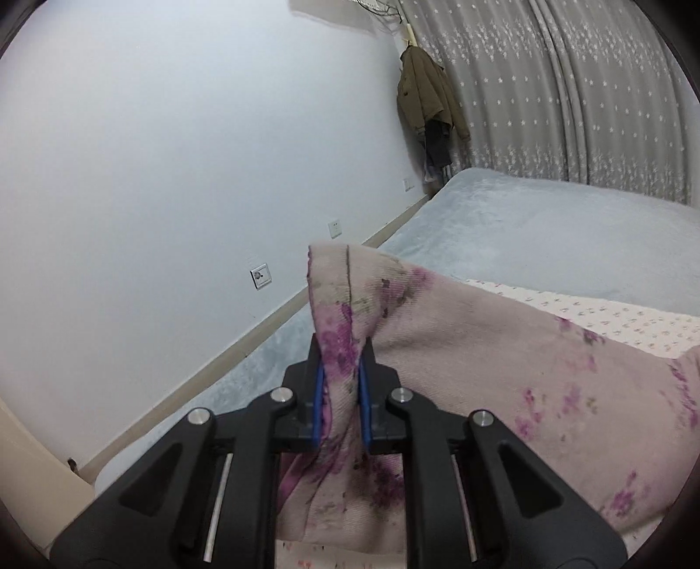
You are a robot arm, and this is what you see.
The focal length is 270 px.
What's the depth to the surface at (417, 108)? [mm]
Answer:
1643 millimetres.
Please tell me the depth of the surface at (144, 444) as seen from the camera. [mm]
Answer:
267 millimetres.
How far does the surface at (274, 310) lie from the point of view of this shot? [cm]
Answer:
115.7 centimetres.
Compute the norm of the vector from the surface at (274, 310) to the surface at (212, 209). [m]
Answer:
0.503 metres.
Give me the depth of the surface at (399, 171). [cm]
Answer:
182.1 centimetres.
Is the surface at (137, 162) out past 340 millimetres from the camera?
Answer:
Yep.
